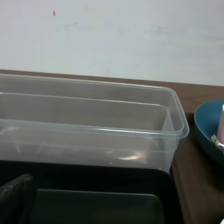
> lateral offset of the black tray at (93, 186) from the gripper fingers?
Left: 5.1 centimeters
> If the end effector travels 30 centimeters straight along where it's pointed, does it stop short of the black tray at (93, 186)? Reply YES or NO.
NO
